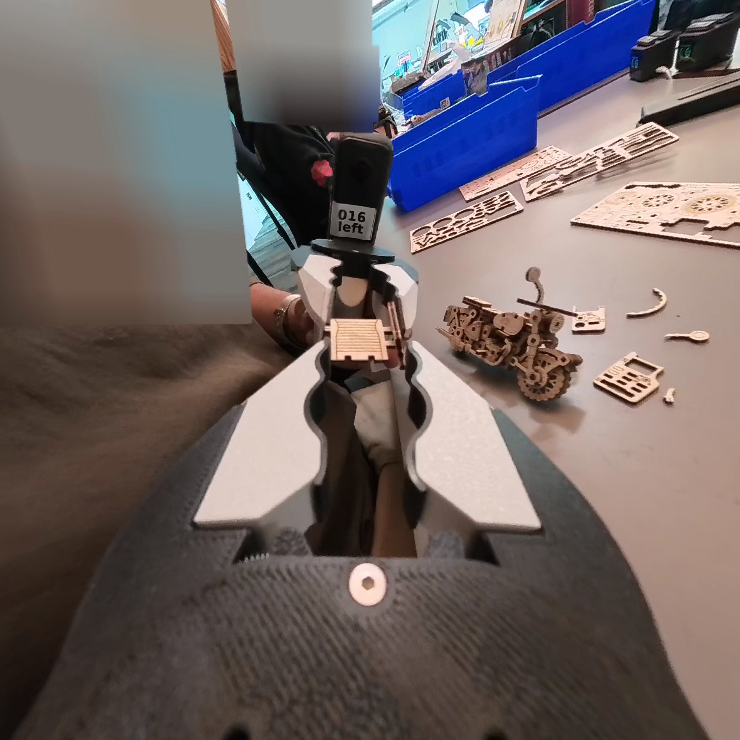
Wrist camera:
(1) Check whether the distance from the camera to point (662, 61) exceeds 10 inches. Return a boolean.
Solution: True
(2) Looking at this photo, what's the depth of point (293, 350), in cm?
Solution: The depth is 36.2 centimeters.
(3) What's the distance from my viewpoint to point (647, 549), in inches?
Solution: 5.9 inches.
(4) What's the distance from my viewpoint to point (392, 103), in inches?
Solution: Somewhere near 75.9 inches.
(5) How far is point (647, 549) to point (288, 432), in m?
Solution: Straight line: 0.182 meters.
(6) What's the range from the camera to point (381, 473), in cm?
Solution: About 30.8 centimeters.
